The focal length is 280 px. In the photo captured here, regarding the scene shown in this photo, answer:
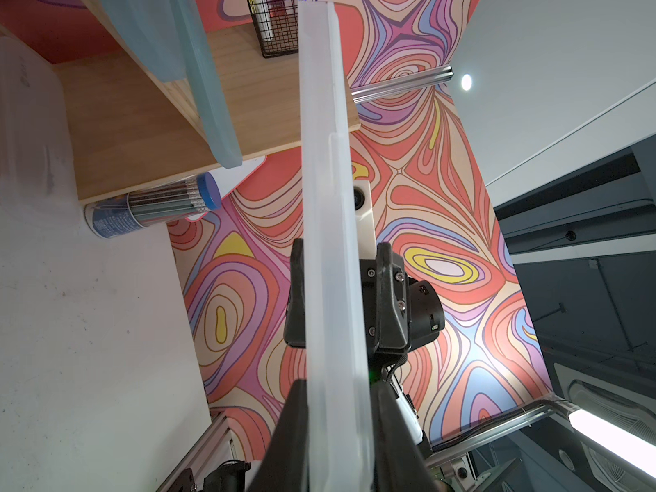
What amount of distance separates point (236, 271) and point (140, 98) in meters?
0.475

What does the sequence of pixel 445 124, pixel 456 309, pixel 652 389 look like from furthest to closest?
pixel 652 389 > pixel 445 124 > pixel 456 309

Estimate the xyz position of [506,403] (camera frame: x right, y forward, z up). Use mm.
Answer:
(526, 769, -433)

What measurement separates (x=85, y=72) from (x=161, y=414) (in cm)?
54.5

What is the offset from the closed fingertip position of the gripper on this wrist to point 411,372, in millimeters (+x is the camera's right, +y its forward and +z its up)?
(234, 679, -289)

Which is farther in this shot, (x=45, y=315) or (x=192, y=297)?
(x=192, y=297)

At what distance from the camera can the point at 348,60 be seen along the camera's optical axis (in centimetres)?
74.2

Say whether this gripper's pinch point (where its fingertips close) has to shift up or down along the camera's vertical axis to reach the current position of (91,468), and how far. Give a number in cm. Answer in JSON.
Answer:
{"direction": "down", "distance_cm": 22.6}

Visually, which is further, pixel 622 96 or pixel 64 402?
pixel 622 96

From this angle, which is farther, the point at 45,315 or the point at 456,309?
the point at 456,309

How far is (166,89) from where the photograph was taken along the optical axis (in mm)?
270

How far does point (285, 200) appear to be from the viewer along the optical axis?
2.738 ft

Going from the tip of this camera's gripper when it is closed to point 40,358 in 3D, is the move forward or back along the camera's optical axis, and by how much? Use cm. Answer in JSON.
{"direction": "forward", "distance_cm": 28.0}

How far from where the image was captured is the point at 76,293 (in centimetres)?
45.0

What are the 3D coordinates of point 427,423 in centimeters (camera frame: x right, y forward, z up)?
(28.5, 76.3, -47.1)

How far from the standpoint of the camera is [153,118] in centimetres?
42.1

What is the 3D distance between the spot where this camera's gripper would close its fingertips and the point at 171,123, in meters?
0.455

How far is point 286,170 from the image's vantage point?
33.23 inches

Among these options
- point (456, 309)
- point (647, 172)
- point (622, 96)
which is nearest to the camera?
point (456, 309)

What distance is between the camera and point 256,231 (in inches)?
32.52

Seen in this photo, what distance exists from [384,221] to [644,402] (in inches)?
90.09

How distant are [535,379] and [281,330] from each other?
0.765 metres

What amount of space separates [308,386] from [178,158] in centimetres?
43.1

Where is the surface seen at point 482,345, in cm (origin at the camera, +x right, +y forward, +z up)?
(46.0, 78.1, -27.7)

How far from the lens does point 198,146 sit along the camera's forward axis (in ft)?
1.362

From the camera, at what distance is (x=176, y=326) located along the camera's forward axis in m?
0.671
